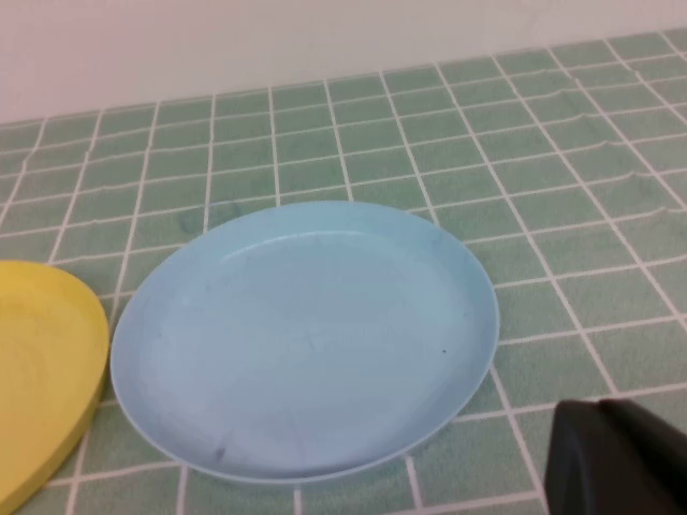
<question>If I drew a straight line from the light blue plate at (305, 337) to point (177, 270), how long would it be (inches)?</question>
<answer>3.5 inches.</answer>
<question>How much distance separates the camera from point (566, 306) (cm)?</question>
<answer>33.8 centimeters.</answer>
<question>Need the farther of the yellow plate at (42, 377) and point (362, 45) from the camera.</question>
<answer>Point (362, 45).</answer>
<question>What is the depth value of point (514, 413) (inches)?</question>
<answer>11.6 inches.</answer>
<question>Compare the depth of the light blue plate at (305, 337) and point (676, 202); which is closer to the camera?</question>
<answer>The light blue plate at (305, 337).</answer>
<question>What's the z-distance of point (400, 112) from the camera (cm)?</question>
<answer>49.2 centimeters.</answer>
